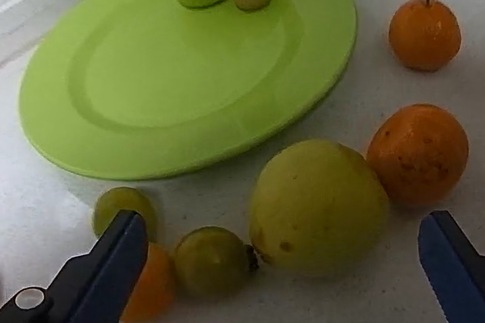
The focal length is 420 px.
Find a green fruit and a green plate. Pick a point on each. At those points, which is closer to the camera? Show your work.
Green fruit: at (319, 206), depth ≈ 12.8 cm
Green plate: at (138, 87), depth ≈ 23.9 cm
Depths: 12.8 < 23.9
Answer: green fruit
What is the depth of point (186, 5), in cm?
28.4
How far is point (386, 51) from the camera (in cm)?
24.2
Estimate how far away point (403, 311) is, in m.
0.14
